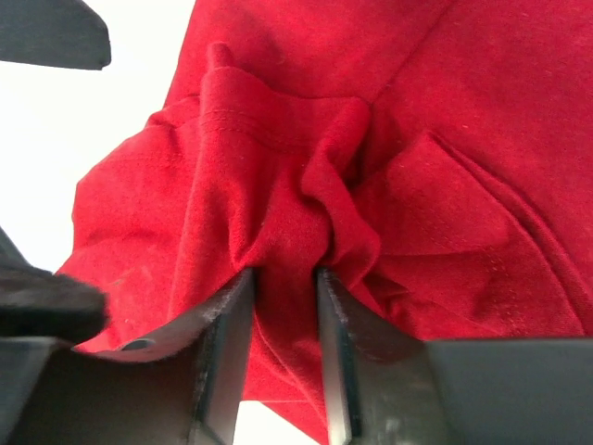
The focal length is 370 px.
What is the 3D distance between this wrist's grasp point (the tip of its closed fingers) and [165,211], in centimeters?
7.5

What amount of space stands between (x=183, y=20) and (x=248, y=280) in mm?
137

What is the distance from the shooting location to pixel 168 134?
0.190 metres

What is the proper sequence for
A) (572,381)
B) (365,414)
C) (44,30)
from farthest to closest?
(44,30)
(365,414)
(572,381)

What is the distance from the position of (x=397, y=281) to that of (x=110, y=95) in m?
0.204

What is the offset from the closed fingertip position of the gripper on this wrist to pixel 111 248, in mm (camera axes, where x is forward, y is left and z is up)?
(46, 95, 7)

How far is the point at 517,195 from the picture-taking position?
0.398 ft

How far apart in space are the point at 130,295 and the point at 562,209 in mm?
188

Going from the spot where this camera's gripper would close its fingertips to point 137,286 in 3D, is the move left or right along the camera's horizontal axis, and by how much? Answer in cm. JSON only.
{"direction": "left", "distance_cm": 7.5}

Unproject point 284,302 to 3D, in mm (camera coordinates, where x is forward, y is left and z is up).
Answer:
(136, 5, -29)

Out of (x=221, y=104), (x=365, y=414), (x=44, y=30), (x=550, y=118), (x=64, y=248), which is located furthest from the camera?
(x=64, y=248)

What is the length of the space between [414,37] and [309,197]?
0.216 feet

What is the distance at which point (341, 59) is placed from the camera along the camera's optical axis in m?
0.141

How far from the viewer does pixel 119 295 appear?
18.7cm

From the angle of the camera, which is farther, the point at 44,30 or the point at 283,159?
the point at 283,159

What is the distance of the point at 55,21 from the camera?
0.089 meters

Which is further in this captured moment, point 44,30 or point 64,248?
point 64,248

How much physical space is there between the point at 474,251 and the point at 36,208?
1.236 feet

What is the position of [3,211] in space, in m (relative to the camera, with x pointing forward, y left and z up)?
(0.385, 0.314, 0.014)

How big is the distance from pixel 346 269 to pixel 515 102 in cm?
7.9

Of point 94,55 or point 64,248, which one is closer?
point 94,55

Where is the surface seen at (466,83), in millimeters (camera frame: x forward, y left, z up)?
(121, -56, 47)

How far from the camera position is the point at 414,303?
0.542ft

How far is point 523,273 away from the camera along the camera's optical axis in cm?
12.5

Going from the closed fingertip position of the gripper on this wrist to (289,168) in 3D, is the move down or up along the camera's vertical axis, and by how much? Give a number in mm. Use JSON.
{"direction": "up", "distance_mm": 41}

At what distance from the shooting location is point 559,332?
0.407 ft

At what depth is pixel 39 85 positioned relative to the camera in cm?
26.3
